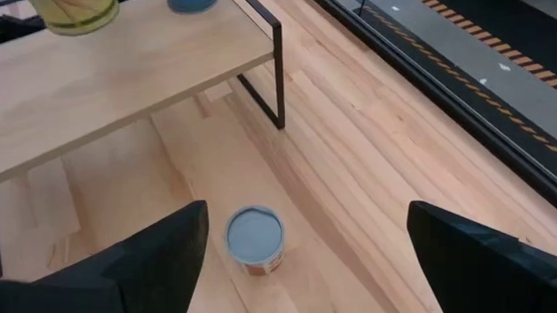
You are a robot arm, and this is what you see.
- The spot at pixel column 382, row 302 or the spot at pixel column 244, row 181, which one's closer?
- the spot at pixel column 382, row 302
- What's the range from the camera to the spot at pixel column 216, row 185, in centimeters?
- 44.2 cm
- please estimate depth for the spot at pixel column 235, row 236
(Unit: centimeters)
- 35.0 cm
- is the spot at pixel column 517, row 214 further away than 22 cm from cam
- yes
